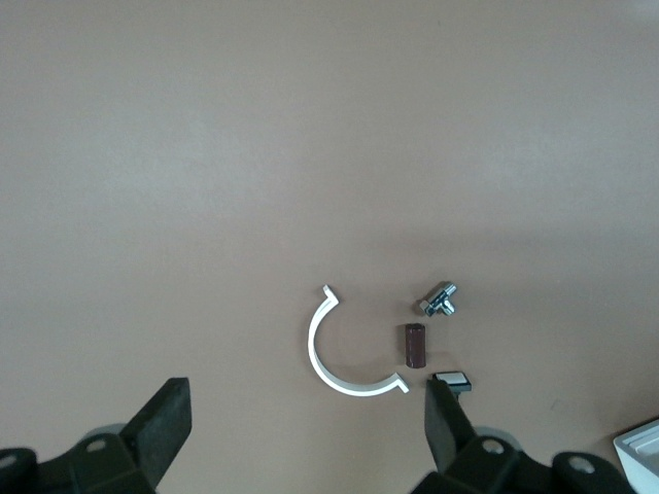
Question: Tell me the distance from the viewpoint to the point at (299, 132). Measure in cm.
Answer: 56.2

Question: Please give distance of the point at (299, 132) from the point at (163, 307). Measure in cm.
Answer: 32.3

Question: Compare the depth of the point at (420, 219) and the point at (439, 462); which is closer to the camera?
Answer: point at (439, 462)

